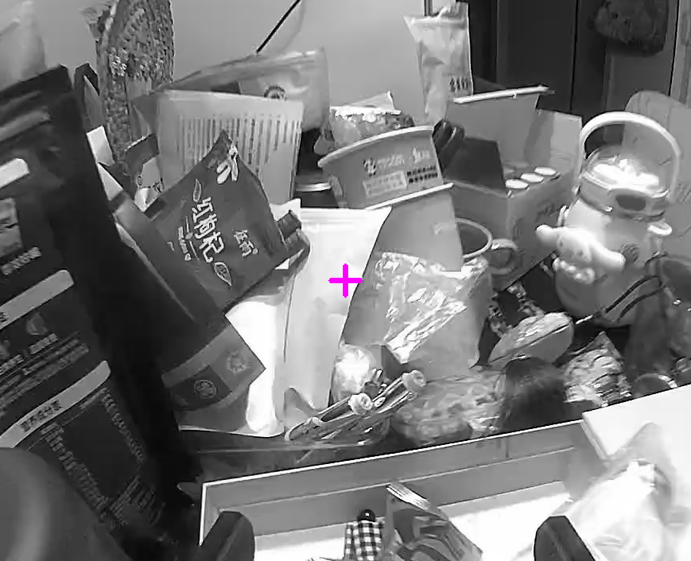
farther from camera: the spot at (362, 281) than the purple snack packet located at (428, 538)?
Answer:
Yes
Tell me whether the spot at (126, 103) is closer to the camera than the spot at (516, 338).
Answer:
No
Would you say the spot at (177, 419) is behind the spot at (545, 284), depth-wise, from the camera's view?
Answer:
No
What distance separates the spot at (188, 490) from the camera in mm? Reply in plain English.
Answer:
The spot at (188, 490) sits about 268 millimeters away.
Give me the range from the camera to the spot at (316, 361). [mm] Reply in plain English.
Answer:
288 millimeters or so.
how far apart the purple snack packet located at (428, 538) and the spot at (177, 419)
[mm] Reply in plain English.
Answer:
Around 151 millimeters, point to point.
